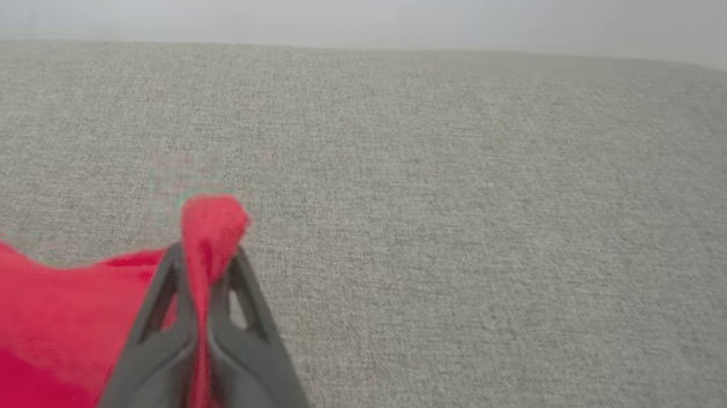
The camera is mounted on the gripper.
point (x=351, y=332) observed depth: 17.1 cm.
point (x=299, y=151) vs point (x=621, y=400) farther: Point (x=299, y=151).
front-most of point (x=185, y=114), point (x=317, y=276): Point (x=317, y=276).
